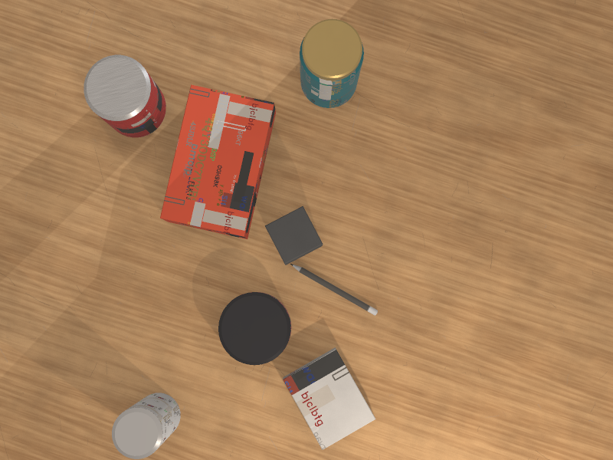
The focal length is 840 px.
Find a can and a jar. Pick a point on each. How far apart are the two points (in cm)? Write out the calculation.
Can: pixel (145, 425), depth ≈ 87.2 cm
Jar: pixel (330, 63), depth ≈ 89.0 cm
Offset in the image plane ≈ 42.6 cm
Depth offset = 89.0 − 87.2 = 1.8 cm
Total distance = √(offset in the image plane² + depth offset²) = √(42.6² + 1.8²) = 42.6 cm
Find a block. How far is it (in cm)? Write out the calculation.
Position in the image: (293, 235)
Edge pixels: (284, 216), (304, 255)
Size in pixels = √((304 − 284)² + (255 − 216)²) = 44 px
Actual size ≈ 5.1 cm
Depth = focal length × actual size ÷ size in pixels = 840 × 5.1 ÷ 44 = 97.4 cm
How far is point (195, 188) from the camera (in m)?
0.966
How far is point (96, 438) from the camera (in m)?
1.003
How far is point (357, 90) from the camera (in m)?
1.033
